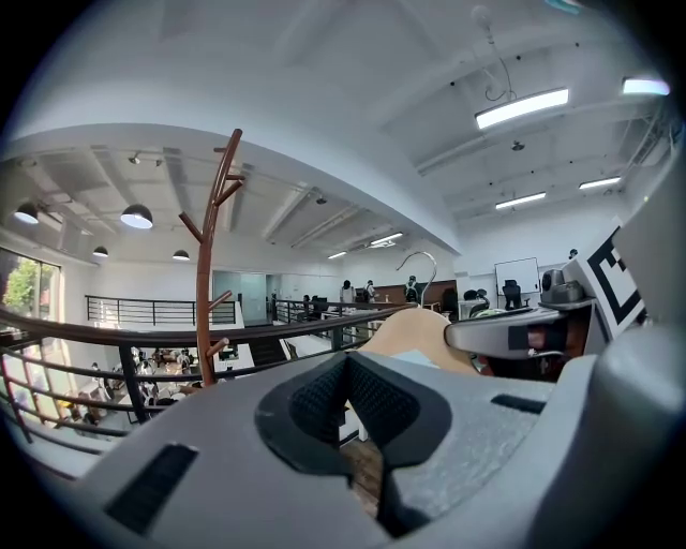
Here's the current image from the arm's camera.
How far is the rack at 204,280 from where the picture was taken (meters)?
0.33
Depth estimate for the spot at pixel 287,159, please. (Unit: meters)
1.04
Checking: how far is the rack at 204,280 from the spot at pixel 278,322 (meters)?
5.96
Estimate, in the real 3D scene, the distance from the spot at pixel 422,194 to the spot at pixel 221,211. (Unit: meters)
5.05
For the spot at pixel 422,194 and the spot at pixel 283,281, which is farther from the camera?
spot at pixel 283,281
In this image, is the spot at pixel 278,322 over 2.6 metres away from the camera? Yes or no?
yes
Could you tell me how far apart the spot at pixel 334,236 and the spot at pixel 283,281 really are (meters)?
2.65
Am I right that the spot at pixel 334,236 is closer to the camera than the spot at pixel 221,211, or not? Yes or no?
no
